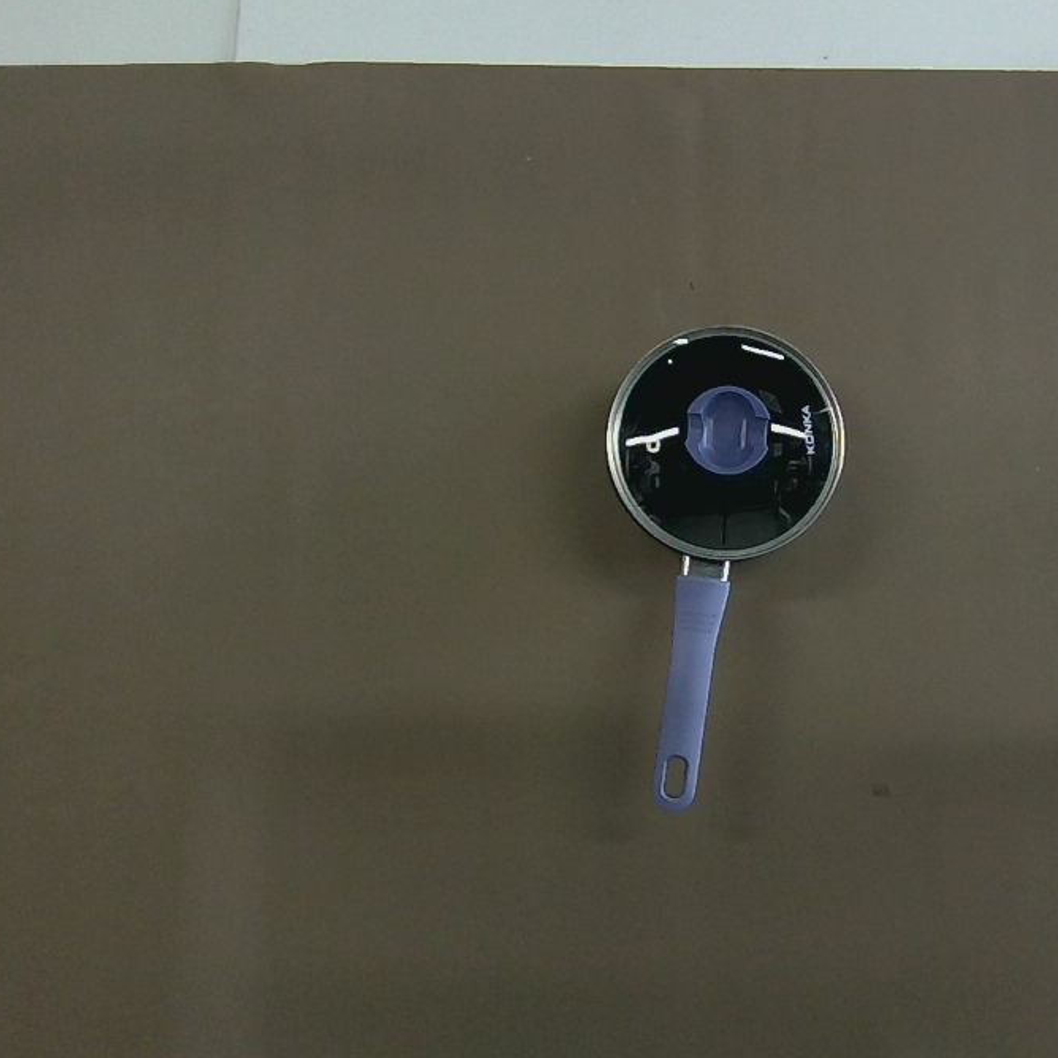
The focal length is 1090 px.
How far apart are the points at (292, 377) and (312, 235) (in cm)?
12.1
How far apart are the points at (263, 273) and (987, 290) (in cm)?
60.1
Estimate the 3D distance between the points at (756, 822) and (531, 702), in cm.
20.0
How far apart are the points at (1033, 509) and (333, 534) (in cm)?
56.7
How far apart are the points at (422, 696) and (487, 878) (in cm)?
14.9
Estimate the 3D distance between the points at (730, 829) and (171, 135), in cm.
74.2
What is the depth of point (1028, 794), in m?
0.852
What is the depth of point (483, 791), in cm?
84.8
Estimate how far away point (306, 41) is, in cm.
93.1
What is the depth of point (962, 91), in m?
0.932
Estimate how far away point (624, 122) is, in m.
0.928
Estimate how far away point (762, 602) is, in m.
0.868
